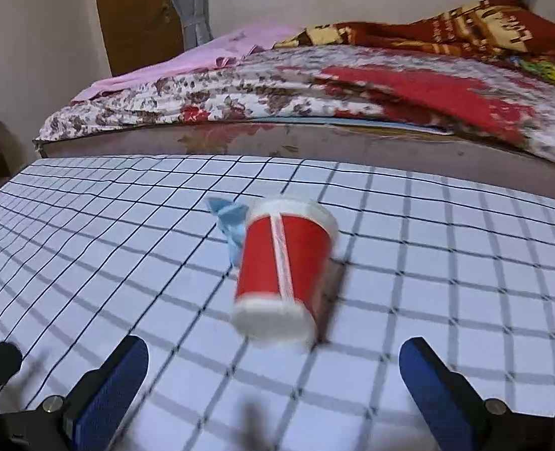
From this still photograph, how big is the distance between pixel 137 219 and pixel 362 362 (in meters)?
0.288

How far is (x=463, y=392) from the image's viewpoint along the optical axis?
68mm

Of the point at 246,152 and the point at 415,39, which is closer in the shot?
the point at 246,152

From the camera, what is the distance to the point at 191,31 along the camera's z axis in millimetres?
1642

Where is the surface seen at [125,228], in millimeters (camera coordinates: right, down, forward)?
(-175, 1, 327)

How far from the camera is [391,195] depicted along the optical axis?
1.034 ft

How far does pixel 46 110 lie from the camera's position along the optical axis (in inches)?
69.72

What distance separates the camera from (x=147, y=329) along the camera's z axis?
0.693 feet

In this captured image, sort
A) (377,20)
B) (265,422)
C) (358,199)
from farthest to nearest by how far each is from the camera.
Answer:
(377,20) > (358,199) > (265,422)

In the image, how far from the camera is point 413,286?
0.706ft

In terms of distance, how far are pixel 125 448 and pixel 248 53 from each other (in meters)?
1.095

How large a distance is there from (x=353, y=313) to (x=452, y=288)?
0.272 feet

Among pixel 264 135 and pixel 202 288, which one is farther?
pixel 264 135

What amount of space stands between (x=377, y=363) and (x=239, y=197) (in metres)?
0.232

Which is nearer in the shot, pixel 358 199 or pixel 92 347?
pixel 92 347

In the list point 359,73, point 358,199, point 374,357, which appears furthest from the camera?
point 359,73

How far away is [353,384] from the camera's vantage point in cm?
16.2

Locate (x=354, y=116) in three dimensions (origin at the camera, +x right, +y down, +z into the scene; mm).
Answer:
(108, -155, 409)

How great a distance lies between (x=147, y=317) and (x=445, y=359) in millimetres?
219

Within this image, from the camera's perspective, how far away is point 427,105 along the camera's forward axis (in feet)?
1.179

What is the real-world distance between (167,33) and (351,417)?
91.98 inches

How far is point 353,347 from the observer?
0.599 ft

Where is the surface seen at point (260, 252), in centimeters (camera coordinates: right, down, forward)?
(-1.0, 1.6, 18.2)
